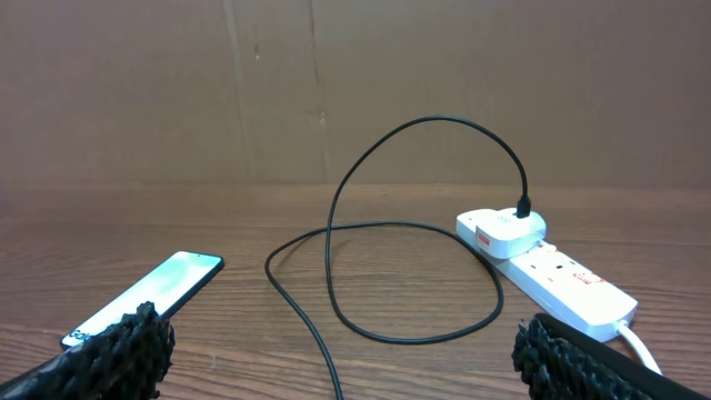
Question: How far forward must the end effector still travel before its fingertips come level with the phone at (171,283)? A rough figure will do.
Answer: 25 cm.

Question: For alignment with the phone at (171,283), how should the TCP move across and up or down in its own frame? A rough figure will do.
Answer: 20 cm left; 18 cm down.

